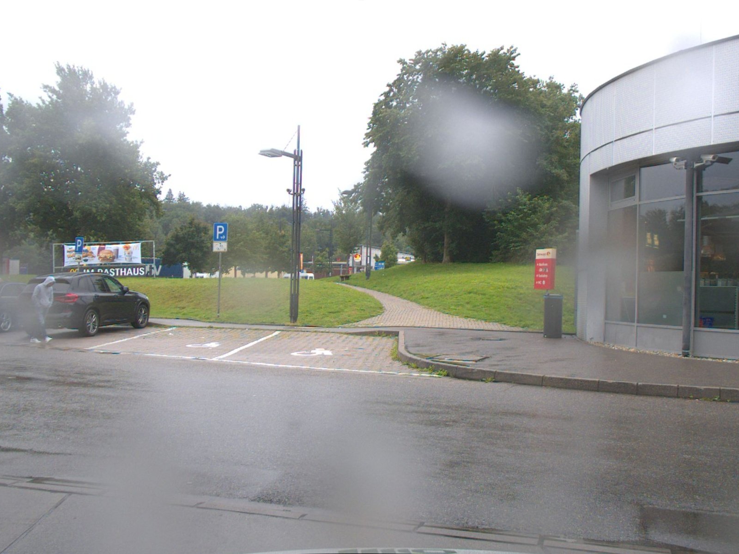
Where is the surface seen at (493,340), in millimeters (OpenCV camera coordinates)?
(2706, 1333, 16398)

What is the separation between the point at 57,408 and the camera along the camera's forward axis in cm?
861

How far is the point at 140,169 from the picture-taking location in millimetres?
54422

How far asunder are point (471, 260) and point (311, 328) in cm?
3012

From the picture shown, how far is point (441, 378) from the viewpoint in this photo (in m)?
11.7

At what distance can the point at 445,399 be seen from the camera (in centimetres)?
961

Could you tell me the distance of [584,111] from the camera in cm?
1823

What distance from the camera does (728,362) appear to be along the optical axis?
12.7m

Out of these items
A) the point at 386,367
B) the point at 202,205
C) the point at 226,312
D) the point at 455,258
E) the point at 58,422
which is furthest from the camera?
the point at 455,258

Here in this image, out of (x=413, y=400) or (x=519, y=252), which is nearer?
(x=413, y=400)

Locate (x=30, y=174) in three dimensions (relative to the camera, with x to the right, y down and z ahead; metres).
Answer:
(-23.57, -6.76, 51.40)

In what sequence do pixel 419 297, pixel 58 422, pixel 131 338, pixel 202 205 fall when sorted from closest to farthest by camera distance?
pixel 58 422 → pixel 131 338 → pixel 202 205 → pixel 419 297

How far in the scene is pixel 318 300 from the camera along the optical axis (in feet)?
86.5

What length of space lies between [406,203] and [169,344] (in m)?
33.6

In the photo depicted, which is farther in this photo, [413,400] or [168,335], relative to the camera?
[168,335]

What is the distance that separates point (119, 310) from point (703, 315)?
1518cm

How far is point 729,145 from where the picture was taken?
44.5ft

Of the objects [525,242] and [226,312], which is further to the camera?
[525,242]

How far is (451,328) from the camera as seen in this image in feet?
65.2

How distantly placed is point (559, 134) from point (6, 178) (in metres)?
36.8

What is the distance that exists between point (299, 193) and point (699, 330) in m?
12.8

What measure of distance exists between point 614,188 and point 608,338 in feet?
10.5

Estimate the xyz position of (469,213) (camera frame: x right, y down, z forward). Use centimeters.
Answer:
(631, -377, 4698)
